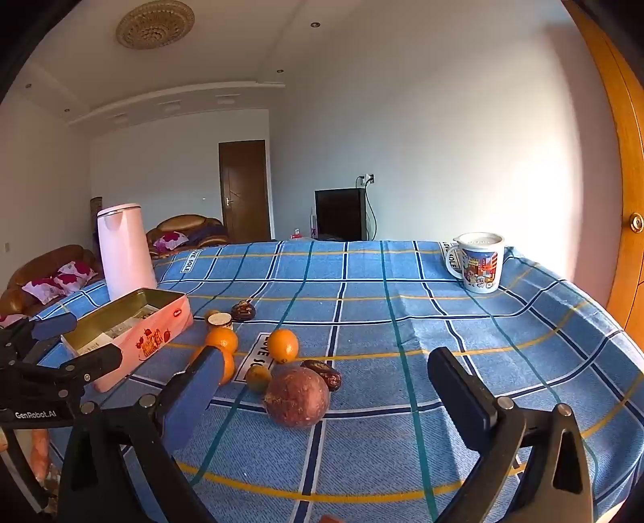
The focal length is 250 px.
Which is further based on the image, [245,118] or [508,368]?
[245,118]

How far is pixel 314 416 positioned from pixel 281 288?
32.5 cm

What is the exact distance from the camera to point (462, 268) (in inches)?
16.75

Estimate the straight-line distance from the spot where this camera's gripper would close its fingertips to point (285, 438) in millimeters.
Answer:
99

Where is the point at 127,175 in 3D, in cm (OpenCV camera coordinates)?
(-342.1, -177.0, 299.1)

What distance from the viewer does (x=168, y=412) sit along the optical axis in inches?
2.28

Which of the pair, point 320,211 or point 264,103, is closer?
point 320,211

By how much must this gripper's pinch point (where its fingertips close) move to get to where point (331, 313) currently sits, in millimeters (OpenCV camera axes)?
(8, 17, 233)

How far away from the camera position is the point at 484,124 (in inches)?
33.44

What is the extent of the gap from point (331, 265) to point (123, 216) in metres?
0.48

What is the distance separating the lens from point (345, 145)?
197.0 centimetres

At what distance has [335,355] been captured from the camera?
0.26 metres

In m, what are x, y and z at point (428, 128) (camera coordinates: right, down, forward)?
(0.603, -0.873, 1.167)

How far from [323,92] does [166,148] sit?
9.847ft

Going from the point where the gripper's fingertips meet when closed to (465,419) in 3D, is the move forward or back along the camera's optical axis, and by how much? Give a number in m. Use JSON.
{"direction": "back", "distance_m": 0.066}

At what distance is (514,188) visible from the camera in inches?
32.74

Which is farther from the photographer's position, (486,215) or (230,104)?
(230,104)

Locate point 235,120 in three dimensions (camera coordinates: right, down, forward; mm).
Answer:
(-1636, -2876, 3650)

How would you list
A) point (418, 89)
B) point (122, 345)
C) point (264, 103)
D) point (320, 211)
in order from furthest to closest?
point (264, 103) → point (320, 211) → point (418, 89) → point (122, 345)

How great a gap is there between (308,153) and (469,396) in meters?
3.03

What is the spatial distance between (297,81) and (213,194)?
2.41m

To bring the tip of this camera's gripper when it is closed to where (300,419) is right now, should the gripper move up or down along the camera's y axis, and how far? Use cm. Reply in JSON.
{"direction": "down", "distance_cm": 6.4}

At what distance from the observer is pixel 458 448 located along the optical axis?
0.13 metres

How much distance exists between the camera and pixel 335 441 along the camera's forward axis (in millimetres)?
157

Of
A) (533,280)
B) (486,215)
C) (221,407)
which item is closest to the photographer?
(221,407)

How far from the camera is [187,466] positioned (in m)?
0.12

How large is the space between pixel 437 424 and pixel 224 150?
4.75m
